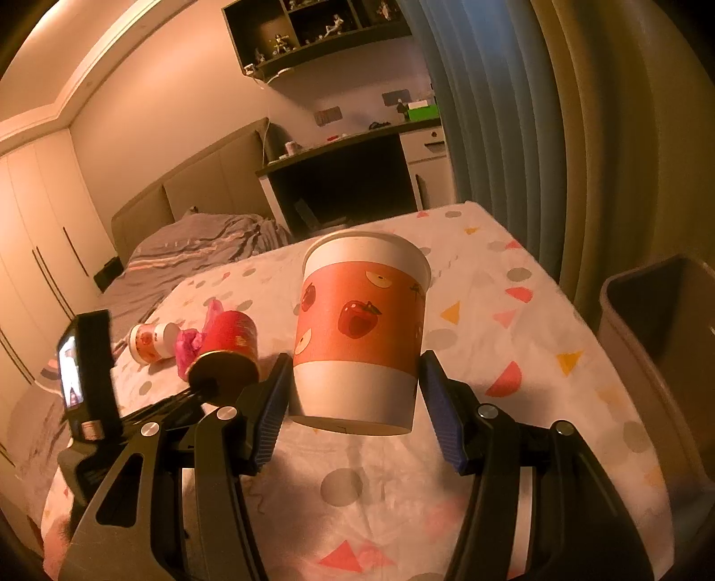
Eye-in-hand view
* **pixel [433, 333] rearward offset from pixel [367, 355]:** 6.4 inches
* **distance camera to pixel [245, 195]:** 60.0 inches
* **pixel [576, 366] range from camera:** 6.6 inches
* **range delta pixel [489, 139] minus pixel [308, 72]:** -28.9 inches
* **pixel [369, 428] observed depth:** 3.9 inches
